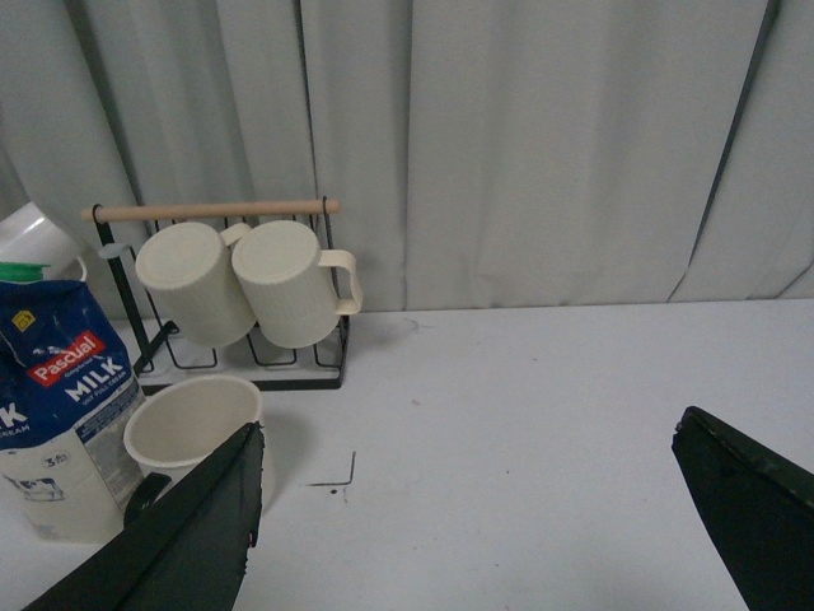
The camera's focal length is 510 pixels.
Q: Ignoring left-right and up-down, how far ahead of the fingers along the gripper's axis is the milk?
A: 16.7 cm
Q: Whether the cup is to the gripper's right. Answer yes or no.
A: no
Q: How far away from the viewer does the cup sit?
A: 40.2 cm
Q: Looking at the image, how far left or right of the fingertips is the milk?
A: left 22.4 cm
